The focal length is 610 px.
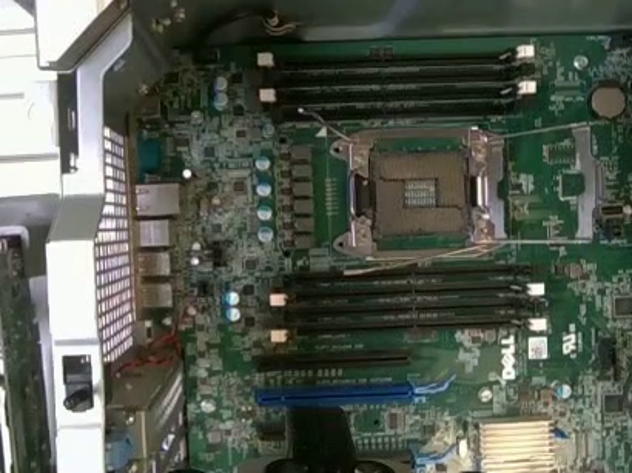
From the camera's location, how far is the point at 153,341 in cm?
33.2

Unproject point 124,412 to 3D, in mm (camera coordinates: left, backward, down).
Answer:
(79, -245, 73)

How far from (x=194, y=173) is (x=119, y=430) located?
159 millimetres

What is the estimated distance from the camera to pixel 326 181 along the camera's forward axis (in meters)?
0.36

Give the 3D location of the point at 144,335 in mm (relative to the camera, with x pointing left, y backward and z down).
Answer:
(94, -326, 54)

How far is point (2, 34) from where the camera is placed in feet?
1.20

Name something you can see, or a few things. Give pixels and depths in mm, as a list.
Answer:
- motherboard (427,324): 363 mm

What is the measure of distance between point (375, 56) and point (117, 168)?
164 mm

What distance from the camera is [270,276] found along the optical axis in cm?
35.7

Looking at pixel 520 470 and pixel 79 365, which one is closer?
pixel 79 365

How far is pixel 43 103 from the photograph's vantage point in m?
0.37

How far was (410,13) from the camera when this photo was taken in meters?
0.33

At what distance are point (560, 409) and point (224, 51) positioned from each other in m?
0.29

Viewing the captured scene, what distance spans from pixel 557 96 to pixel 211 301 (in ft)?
0.78

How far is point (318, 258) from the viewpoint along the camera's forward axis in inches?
14.15

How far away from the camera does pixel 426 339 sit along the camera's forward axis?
1.199 feet

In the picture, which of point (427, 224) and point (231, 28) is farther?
point (427, 224)

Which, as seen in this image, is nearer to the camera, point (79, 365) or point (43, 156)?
point (79, 365)
